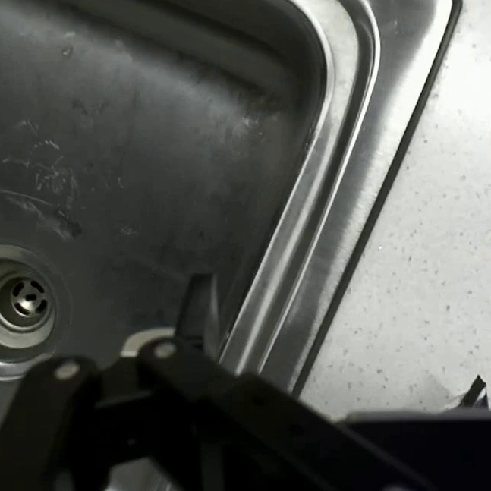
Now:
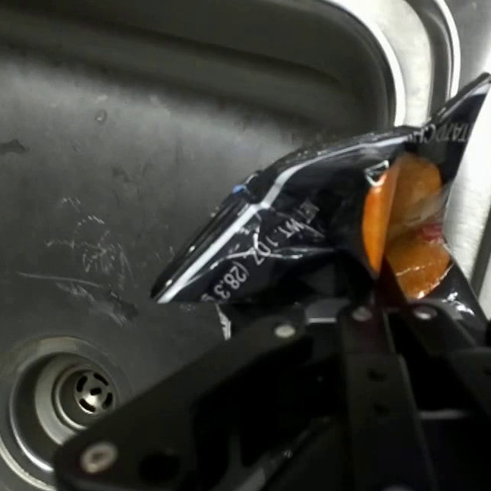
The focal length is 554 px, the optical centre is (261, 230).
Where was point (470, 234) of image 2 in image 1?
[366, 199]
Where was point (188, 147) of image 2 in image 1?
[145, 92]
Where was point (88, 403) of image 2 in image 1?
[22, 307]
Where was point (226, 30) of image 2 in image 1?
out of view
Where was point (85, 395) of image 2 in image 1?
[20, 299]
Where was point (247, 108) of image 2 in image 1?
[202, 66]
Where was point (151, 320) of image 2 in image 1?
[93, 239]
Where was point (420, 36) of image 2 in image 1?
[352, 39]
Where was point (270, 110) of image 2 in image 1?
[222, 71]
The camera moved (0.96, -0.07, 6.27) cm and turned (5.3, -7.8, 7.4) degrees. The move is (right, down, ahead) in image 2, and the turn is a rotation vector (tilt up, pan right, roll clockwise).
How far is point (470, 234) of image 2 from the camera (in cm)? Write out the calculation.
In image 1: (366, 199)
Lens distortion: small
Corrected for the turn = (366, 199) rotated by (-5.3, 7.8, -7.4) degrees = (444, 231)
Parallax in x = 444 - 470 = -26 px
Pixels from centre = 444 - 261 = 183 px
Depth = (focal length × move right - pixels from centre × move ahead) / parallax = (554 × 0.96 - 183 × 6.27) / (-26) = (531.84 - 1147.41) / (-26) = -615.57 / (-26) = 23.7 cm
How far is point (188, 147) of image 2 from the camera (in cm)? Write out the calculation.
In image 1: (145, 92)
Lens distortion: small
Corrected for the turn = (145, 92) rotated by (-5.3, 7.8, -7.4) degrees = (210, 158)
Parallax in x = 210 - 188 = 22 px
Pixels from centre = 210 - 261 = -51 px
Depth = (focal length × move right - pixels from centre × move ahead) / parallax = (554 × 0.96 - (-51) × 6.27) / 22 = (531.84 - (-319.77)) / 22 = 851.61 / 22 = 38.7 cm
